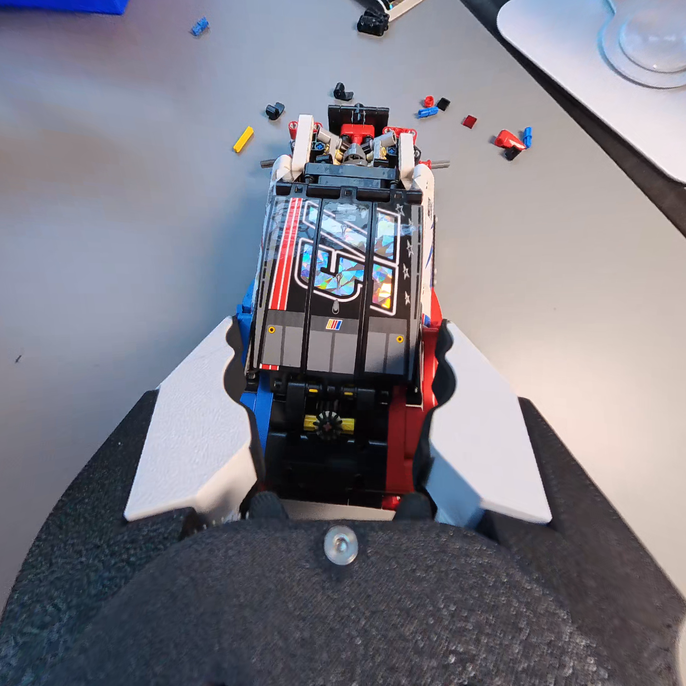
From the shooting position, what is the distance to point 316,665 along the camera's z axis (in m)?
0.04

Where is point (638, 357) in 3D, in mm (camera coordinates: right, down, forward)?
(194, 10, 189)

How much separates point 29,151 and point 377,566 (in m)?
0.36

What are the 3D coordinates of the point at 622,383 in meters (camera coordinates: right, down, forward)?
(0.180, 0.026, 0.185)

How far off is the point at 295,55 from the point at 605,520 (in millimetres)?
351

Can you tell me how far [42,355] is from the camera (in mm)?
191

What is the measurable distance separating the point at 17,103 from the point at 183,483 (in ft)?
1.21

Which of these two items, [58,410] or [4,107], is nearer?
[58,410]

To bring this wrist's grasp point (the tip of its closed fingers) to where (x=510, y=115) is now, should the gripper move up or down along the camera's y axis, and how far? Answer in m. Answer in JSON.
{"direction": "up", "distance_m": 0.169}

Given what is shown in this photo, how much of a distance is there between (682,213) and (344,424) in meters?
0.29

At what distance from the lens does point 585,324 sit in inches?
7.64

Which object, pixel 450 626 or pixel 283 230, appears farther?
pixel 283 230

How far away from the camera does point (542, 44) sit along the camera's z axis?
0.24 metres

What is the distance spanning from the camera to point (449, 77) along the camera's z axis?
0.787 ft

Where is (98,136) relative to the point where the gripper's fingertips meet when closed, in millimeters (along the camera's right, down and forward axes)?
(-195, -150, 76)

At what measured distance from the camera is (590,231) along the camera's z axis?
20.9cm

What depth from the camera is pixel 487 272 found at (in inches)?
7.99

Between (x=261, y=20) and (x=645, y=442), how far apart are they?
17.28 inches

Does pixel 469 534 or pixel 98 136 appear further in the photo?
pixel 98 136

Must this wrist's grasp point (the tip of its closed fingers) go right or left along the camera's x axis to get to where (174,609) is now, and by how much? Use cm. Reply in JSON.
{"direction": "left", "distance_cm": 2.5}

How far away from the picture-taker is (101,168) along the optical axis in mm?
223

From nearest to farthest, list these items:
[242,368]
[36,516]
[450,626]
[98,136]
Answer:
[450,626]
[242,368]
[36,516]
[98,136]

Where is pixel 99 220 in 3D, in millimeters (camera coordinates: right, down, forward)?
(-180, -91, 213)

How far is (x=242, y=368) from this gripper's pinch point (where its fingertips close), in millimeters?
66

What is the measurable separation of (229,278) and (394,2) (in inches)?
11.01

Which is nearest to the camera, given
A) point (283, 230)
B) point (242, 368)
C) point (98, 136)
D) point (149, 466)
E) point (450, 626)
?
point (450, 626)

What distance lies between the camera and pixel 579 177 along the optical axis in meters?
0.22
